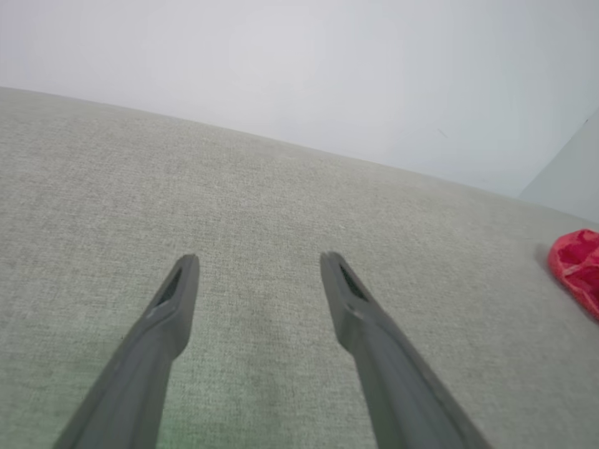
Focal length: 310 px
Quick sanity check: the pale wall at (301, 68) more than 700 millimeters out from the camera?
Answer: No
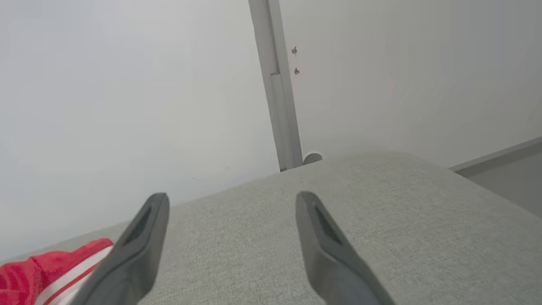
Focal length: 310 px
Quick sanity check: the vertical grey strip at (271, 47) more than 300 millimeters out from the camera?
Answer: Yes
